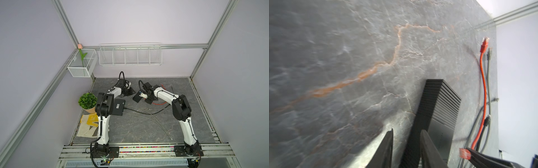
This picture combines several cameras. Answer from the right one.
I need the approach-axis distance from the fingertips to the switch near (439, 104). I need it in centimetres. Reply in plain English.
In the pointing direction, the distance still to close between the jaws and the switch near (439, 104) is 3.7 cm.
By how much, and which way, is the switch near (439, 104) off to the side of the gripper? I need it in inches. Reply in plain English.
To line the gripper up with the switch near (439, 104), it needs to move 1.8 in right.
